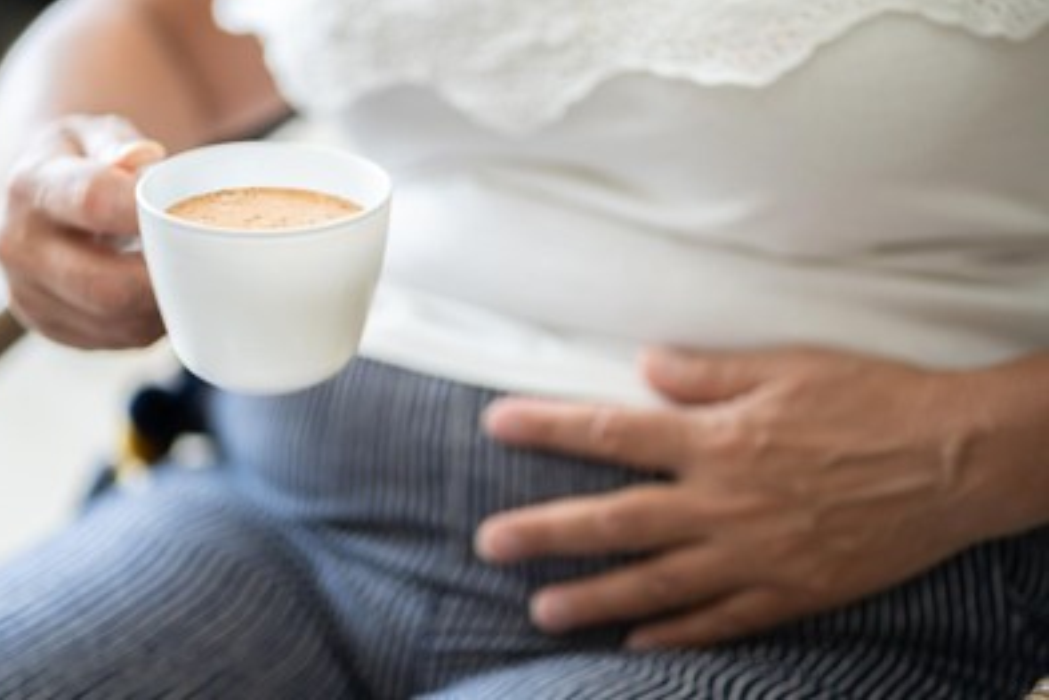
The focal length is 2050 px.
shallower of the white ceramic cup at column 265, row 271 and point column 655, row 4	white ceramic cup at column 265, row 271
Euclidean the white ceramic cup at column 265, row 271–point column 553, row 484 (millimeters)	228
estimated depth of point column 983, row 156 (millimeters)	761
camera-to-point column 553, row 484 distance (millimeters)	828
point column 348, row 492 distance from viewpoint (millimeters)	857
